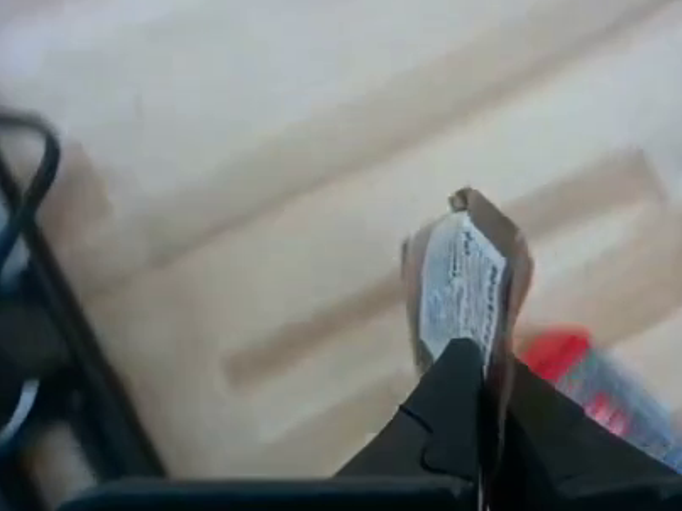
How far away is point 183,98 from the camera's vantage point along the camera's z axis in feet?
0.94

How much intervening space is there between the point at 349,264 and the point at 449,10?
140 mm

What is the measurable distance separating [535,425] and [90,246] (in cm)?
25.9

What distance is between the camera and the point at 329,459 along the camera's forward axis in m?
0.26

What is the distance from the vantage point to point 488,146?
271 mm

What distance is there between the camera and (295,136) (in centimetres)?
27.9

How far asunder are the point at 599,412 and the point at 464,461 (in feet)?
0.60

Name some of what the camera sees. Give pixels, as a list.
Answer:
- thin packet (461,281)

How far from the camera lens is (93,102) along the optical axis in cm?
28.8

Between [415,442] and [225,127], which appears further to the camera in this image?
[225,127]

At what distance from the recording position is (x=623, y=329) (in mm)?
256

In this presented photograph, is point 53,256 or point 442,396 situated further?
point 53,256

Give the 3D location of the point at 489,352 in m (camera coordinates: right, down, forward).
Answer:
(0.025, 0.017, 0.091)

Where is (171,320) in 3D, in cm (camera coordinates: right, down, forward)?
(-7.9, 3.1, 27.6)

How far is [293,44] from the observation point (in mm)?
283

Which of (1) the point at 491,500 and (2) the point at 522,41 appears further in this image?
(2) the point at 522,41

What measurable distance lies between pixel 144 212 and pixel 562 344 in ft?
0.67

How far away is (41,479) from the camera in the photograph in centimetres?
27.3
